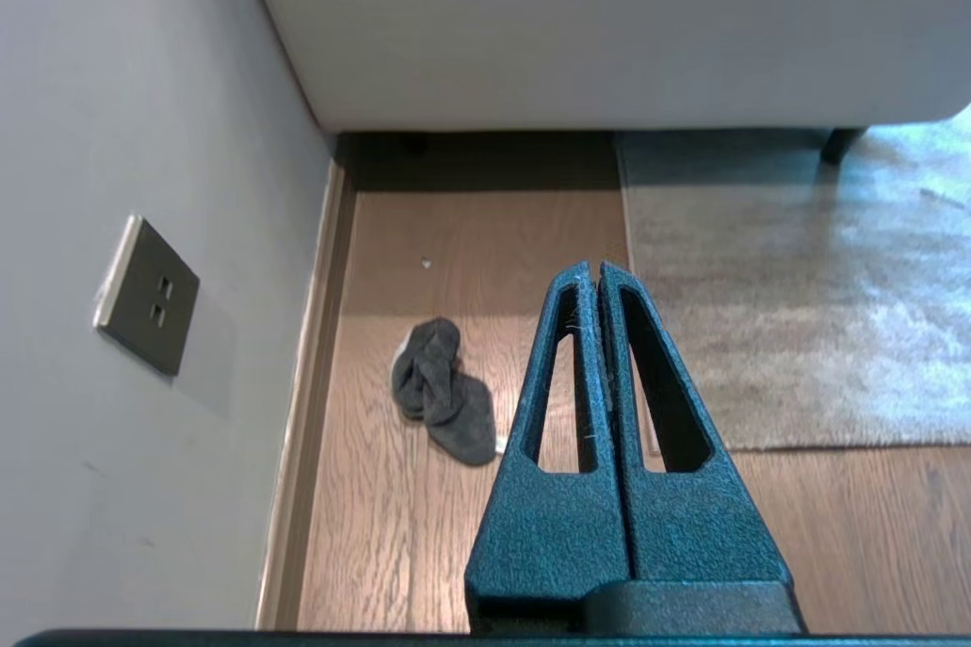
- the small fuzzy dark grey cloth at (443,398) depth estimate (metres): 0.706
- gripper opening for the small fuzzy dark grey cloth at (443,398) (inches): 4.0
